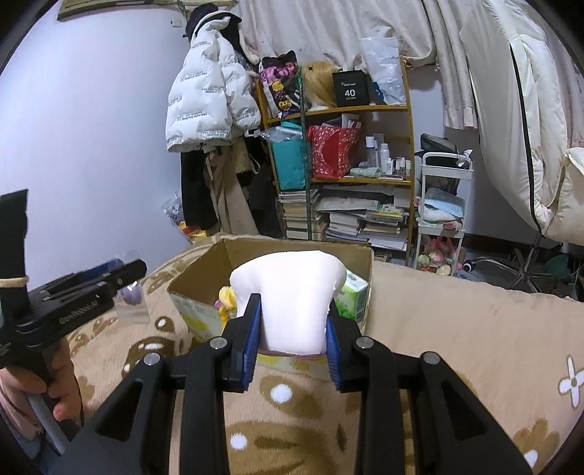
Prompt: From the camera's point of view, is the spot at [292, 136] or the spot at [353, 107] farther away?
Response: the spot at [292, 136]

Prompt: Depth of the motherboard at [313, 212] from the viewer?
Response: not found

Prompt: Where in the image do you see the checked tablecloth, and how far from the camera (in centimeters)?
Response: not in this picture

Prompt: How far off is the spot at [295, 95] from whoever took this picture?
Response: 92.0 cm

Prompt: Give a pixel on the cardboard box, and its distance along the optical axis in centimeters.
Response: [204, 270], 33.4 cm

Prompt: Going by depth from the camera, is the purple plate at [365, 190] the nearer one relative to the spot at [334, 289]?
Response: not visible

